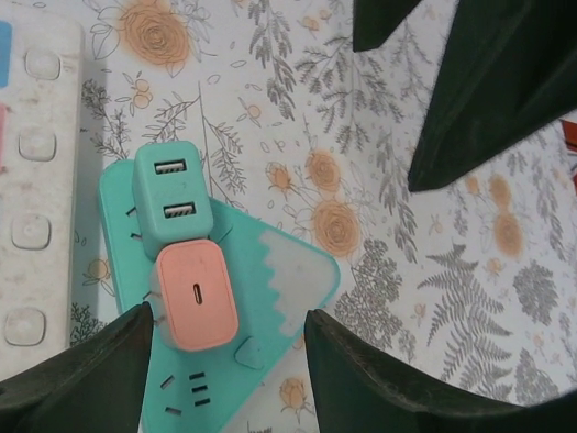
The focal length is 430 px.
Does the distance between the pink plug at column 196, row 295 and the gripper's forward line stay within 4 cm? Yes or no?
yes
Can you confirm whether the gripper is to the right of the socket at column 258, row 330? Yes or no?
no
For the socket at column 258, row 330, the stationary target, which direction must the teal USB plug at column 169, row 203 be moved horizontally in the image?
right
